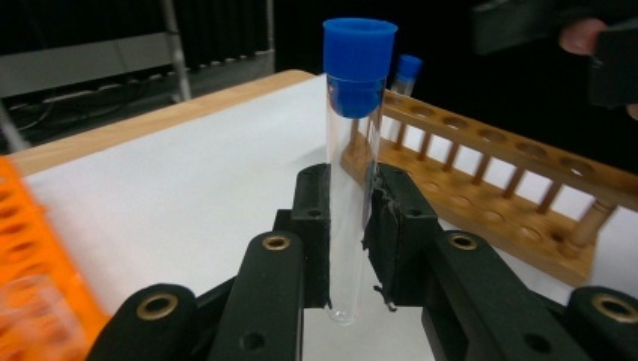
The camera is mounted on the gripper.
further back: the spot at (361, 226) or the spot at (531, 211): spot at (531, 211)
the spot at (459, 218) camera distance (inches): 11.4
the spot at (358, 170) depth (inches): 3.0
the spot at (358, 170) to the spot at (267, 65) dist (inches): 97.0
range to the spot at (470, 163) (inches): 14.9
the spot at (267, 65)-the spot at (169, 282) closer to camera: spot at (169, 282)
